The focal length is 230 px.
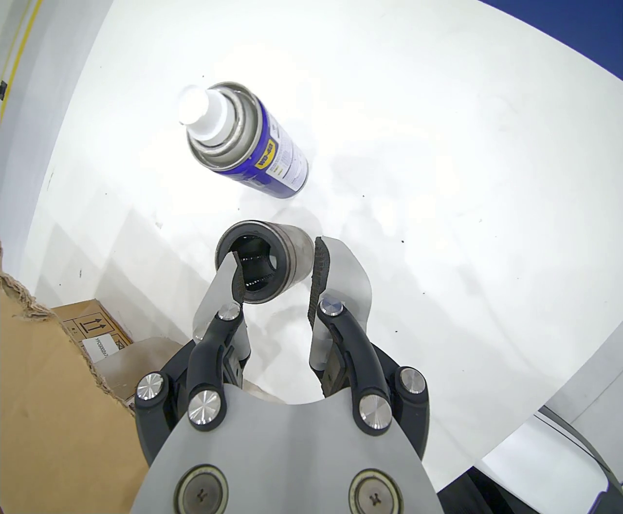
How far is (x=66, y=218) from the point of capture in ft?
0.97

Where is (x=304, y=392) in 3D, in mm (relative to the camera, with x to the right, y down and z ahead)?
(5, 129, 217)

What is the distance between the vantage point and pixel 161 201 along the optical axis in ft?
0.82

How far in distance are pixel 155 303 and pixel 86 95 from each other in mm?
275

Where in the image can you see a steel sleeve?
[294, 245]

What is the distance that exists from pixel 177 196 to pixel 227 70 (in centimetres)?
13.2

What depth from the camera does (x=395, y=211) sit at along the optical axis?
18.1 centimetres

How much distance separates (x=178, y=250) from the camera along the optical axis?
246 mm

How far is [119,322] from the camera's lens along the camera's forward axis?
10.99 inches

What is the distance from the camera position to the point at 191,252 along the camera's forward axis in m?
0.24

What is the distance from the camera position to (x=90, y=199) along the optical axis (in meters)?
0.28

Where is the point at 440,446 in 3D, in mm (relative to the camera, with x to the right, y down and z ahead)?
(115, 155, 177)

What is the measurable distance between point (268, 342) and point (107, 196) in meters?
0.25

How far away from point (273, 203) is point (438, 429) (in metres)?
0.23

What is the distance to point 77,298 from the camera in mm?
300

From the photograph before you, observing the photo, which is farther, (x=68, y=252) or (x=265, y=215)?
(x=68, y=252)

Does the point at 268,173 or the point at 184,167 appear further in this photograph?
the point at 184,167

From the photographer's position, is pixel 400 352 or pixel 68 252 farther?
pixel 68 252
